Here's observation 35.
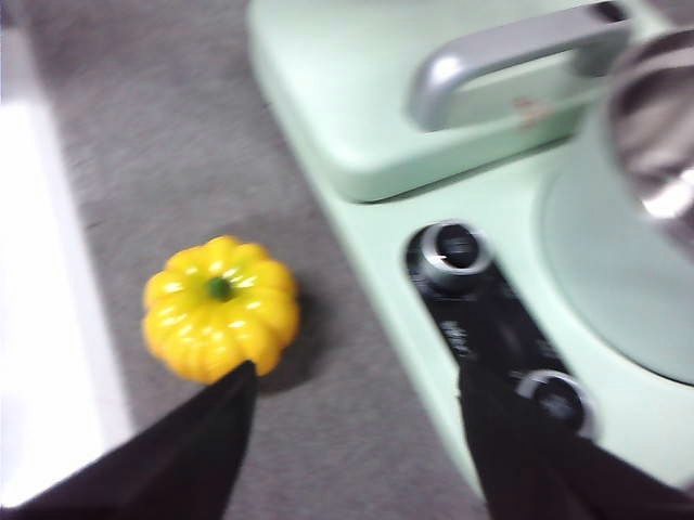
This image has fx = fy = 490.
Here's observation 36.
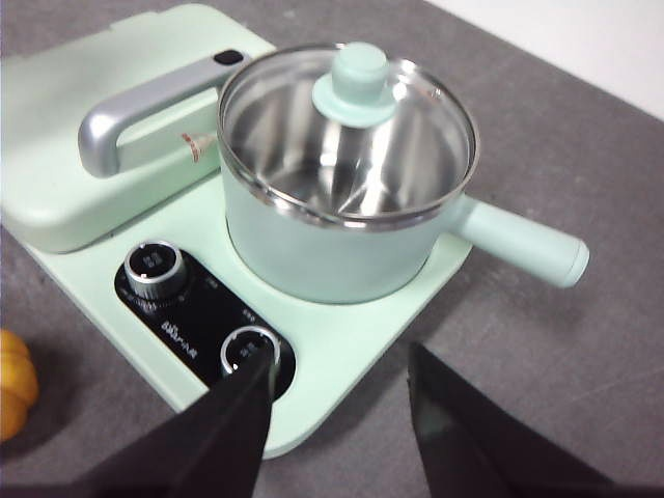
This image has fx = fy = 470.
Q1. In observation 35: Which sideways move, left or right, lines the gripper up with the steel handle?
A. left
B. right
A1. B.

